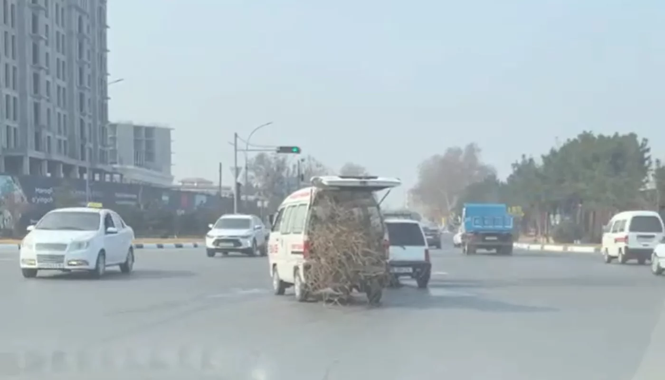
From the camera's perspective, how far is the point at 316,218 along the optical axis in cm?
1822

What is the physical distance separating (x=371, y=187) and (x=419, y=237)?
17.7 feet

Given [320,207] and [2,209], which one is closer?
[320,207]

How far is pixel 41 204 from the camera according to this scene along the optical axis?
69875mm

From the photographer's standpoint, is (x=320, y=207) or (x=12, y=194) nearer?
(x=320, y=207)

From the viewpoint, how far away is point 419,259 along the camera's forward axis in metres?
23.1

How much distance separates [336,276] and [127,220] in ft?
184

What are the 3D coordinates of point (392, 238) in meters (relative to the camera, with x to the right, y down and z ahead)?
(1.41, 1.14, 23.16)

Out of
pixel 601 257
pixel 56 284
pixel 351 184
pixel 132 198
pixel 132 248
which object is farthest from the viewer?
pixel 132 198

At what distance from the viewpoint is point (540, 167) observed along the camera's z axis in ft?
260

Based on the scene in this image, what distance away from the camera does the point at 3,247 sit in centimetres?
5103

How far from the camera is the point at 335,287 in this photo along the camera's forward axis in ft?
59.6

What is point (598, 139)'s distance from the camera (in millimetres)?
68188

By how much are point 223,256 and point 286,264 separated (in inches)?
894

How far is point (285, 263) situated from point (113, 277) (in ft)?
27.3

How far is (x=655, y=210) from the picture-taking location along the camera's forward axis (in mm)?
57719

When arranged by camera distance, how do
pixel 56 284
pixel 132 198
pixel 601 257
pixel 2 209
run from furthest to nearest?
1. pixel 132 198
2. pixel 2 209
3. pixel 601 257
4. pixel 56 284

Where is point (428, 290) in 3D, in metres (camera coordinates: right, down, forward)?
(2.23, 2.33, 22.64)

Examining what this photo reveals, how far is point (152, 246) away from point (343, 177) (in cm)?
3869

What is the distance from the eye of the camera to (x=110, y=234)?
1004 inches

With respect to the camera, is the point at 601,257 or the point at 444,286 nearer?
the point at 444,286

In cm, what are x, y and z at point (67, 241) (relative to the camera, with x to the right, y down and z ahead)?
(-647, 126, 2381)

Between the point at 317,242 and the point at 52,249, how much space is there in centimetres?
874
